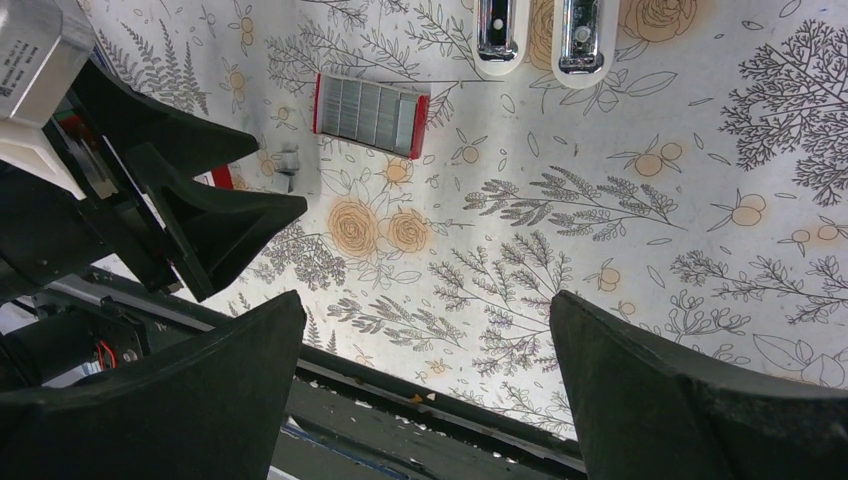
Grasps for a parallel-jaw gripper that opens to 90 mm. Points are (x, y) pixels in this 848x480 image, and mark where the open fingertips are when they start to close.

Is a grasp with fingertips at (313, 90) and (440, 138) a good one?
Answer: Yes

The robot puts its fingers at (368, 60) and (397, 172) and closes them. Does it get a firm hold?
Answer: Yes

